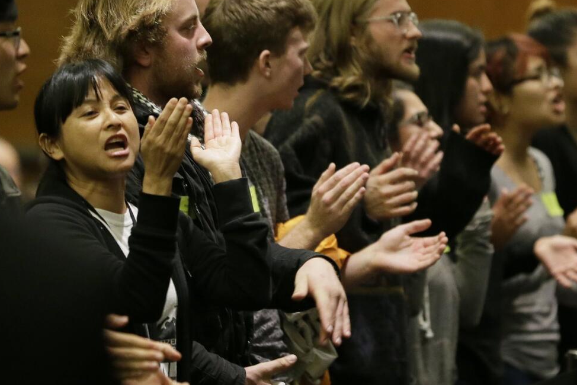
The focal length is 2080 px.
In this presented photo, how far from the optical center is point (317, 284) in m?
4.44

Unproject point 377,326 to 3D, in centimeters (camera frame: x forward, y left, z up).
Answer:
(579, -25, -37)

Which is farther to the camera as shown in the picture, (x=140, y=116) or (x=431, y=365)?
(x=431, y=365)

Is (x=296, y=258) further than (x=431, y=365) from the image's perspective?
No

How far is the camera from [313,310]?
523 centimetres

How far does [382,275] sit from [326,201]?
90 cm

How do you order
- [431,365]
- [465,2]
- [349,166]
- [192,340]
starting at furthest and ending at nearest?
[465,2] → [431,365] → [349,166] → [192,340]

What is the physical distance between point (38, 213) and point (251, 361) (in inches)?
46.5

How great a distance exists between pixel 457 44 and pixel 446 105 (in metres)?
0.22

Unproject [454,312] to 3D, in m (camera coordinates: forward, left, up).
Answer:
(6.43, -0.51, -0.37)

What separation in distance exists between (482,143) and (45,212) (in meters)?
2.60

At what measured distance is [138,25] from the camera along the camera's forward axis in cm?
455

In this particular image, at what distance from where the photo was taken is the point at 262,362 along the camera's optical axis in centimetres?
476

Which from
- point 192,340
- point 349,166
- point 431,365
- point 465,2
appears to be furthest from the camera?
point 465,2

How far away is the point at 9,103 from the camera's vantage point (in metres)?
5.43

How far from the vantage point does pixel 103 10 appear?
15.2ft

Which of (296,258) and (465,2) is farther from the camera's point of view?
(465,2)

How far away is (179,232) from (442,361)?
218 cm

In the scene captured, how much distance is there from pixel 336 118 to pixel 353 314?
0.58 m

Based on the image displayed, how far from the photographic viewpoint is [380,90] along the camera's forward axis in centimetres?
625

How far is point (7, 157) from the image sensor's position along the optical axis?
875 cm

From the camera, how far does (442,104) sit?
7078 mm

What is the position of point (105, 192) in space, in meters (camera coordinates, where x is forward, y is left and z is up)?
(4.09, 0.36, 0.00)
